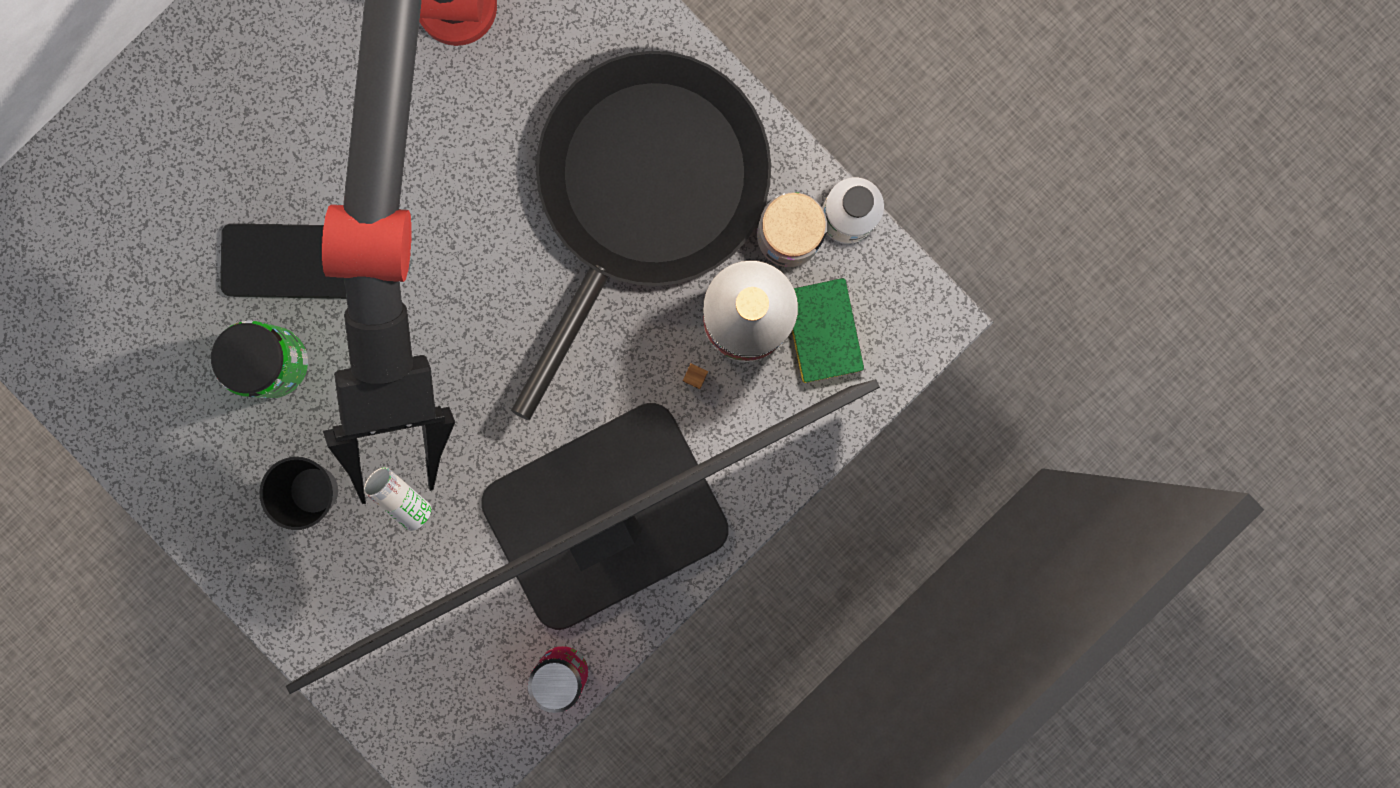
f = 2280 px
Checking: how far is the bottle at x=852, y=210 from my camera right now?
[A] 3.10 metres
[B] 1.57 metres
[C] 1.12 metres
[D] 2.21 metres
D

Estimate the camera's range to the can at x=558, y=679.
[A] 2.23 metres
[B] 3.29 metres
A

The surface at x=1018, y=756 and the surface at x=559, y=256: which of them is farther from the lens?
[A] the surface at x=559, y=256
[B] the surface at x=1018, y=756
B

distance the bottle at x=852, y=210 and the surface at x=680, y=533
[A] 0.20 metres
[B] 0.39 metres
B

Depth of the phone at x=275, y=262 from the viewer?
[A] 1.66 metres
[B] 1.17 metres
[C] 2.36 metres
C

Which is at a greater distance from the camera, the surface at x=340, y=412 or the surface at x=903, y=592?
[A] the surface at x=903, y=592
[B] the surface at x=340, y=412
A

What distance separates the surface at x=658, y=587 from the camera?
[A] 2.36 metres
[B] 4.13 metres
A

